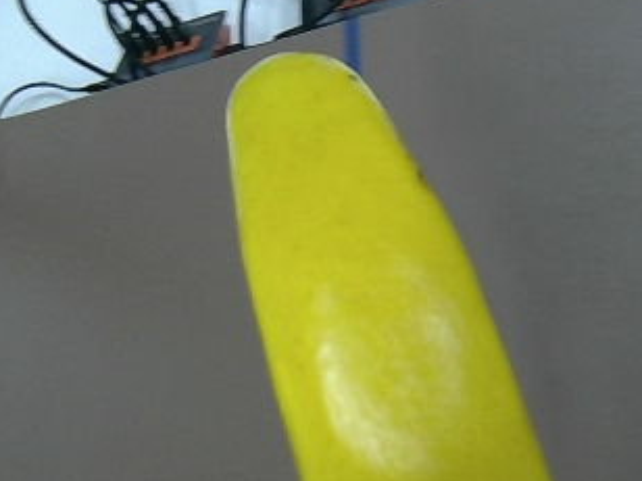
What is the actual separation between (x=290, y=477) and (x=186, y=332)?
0.118m

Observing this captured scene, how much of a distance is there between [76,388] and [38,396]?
0.096 feet

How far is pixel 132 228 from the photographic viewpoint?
25.17 inches

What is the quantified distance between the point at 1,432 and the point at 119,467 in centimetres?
9.8

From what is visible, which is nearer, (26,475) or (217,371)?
(217,371)

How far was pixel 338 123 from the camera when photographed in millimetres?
174

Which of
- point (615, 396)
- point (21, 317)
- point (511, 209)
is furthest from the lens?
point (21, 317)

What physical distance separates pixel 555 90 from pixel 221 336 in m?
0.242

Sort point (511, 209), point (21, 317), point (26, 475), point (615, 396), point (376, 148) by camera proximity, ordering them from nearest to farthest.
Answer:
point (376, 148)
point (615, 396)
point (511, 209)
point (26, 475)
point (21, 317)

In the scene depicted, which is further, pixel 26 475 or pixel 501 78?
pixel 26 475

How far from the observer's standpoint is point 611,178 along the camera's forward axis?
50.4cm

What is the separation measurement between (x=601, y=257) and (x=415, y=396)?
1.255 ft

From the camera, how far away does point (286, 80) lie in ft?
0.628

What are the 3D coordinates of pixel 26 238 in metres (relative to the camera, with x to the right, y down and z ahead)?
(-0.198, 0.000, 0.677)

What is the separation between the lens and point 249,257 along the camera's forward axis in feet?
0.547

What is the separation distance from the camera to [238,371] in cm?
56.8

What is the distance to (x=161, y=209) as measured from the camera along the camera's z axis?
0.633m

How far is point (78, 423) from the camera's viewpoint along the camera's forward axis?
607 millimetres

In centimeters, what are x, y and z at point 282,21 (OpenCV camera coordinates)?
(-2.9, -16.9, 76.6)

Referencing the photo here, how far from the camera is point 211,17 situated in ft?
2.569

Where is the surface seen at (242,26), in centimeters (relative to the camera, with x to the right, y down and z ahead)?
(-6.0, -16.8, 78.0)

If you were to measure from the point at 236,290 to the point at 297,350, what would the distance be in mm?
446

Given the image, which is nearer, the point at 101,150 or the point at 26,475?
the point at 26,475
